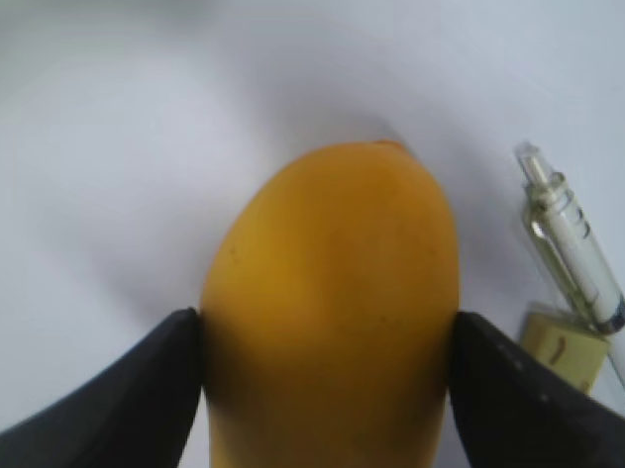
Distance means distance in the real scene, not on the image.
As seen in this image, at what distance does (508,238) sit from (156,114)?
10.9cm

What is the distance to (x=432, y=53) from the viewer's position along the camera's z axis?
134 millimetres

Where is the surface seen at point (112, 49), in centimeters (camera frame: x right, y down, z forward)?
(-5.4, -4.9, 13.0)

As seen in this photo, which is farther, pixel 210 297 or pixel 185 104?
pixel 185 104

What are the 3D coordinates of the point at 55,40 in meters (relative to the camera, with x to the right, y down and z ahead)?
(-0.068, -0.051, 0.129)

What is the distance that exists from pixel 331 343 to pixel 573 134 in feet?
0.32

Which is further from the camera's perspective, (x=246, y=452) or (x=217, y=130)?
(x=217, y=130)

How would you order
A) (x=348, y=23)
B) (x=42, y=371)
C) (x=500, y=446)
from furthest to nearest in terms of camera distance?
(x=42, y=371)
(x=348, y=23)
(x=500, y=446)

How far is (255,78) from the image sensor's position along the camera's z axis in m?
0.13

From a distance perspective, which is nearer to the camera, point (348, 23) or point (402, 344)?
point (402, 344)

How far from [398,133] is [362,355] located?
0.227 ft

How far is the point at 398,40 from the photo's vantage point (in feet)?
0.43

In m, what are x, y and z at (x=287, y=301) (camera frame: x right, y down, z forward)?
(-0.005, 0.013, 0.097)

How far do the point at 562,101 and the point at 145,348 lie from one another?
0.417 feet

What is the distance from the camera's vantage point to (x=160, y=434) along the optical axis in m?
0.10

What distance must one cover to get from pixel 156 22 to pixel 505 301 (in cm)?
13.0

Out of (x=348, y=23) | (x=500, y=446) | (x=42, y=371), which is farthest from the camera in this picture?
(x=42, y=371)

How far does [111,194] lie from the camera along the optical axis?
14.0 cm

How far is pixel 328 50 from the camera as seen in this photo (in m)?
0.13

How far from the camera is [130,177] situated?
139 millimetres

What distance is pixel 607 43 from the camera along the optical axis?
0.14m

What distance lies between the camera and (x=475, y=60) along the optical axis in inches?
5.31
